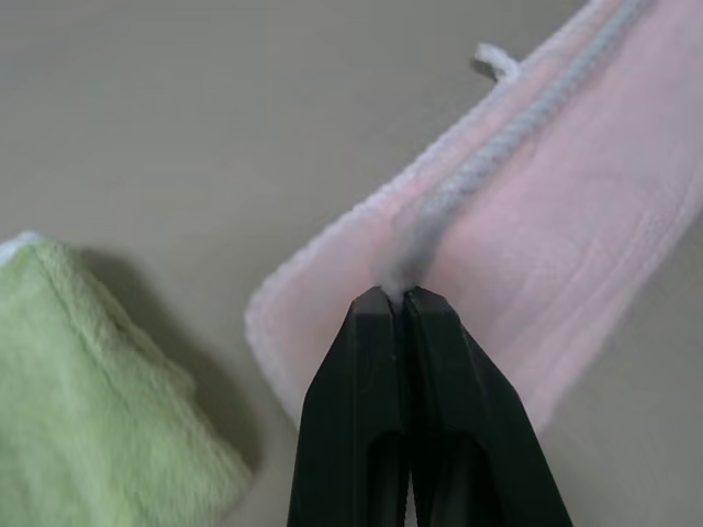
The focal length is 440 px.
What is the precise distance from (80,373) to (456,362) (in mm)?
125

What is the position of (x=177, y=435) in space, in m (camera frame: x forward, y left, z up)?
(0.133, 0.054, -0.053)

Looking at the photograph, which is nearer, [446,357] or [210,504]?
[446,357]

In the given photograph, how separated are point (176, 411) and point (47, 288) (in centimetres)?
7.3

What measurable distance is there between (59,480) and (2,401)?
36 mm

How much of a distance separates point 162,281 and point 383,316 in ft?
0.557

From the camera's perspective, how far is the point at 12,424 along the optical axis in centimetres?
13.2

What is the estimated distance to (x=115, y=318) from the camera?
0.162 m

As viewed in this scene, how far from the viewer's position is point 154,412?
0.434 ft

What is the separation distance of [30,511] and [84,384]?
35mm

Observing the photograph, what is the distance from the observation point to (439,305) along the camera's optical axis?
8.2 centimetres

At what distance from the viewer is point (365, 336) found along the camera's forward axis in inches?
2.90

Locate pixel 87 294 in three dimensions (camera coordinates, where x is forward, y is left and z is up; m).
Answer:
(0.159, 0.098, -0.011)

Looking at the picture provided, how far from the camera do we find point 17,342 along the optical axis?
0.148 metres

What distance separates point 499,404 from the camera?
6.3 centimetres

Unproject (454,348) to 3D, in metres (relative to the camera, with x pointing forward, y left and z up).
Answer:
(0.070, -0.017, -0.014)

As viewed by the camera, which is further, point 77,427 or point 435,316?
point 77,427

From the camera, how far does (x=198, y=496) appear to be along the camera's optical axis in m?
0.137

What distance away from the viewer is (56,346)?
0.469 ft
